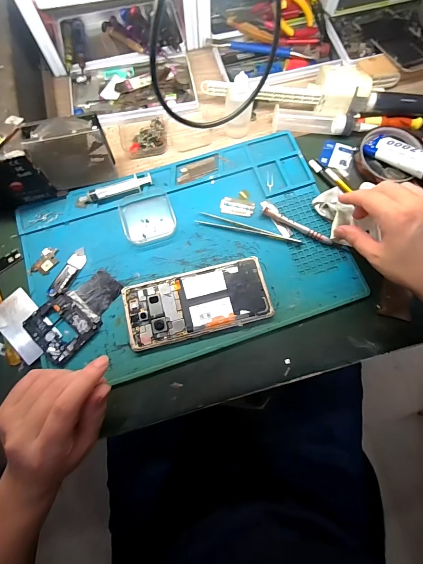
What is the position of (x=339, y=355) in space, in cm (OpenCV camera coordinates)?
(14.2, 8.2, 33.4)

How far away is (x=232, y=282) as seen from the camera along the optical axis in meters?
0.348

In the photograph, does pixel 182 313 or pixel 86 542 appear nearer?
pixel 182 313

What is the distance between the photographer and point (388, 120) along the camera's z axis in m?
0.412

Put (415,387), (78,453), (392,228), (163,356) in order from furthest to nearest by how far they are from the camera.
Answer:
(415,387) → (163,356) → (392,228) → (78,453)

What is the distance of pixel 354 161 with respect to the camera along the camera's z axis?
402 mm

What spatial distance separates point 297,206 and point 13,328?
368mm

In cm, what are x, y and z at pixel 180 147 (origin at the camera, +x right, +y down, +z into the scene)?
(-4.2, -18.6, 41.7)

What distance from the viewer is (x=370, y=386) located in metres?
1.090

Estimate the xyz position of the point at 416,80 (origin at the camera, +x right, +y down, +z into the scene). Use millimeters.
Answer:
(301, -295, 440)

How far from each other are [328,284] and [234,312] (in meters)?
0.119

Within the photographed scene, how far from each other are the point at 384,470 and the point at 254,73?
1.239 metres

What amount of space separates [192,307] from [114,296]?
94mm

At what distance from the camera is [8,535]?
271mm

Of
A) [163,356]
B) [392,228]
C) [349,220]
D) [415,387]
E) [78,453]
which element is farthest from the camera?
[415,387]

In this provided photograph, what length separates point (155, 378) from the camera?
32.3 centimetres

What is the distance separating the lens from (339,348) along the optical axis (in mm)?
336

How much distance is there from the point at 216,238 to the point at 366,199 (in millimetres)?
169

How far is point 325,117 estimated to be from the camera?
40.8cm

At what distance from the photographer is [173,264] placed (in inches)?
14.33

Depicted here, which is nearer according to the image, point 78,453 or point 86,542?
point 78,453

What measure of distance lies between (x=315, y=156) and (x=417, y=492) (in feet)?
3.834
